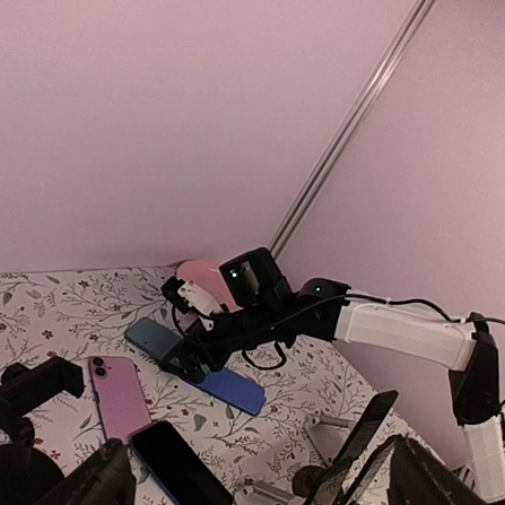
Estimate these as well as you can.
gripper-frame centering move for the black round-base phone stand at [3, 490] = Left by 10 in / down by 10 in.
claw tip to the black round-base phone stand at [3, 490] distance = 15 in.
